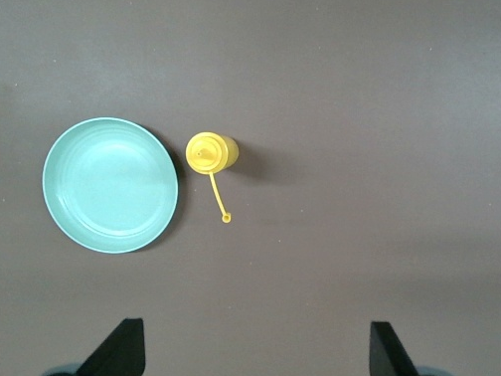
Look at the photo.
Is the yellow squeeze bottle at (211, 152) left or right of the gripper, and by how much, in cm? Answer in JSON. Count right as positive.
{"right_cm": -7}
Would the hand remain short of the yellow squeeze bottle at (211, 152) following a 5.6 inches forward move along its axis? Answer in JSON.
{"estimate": true}
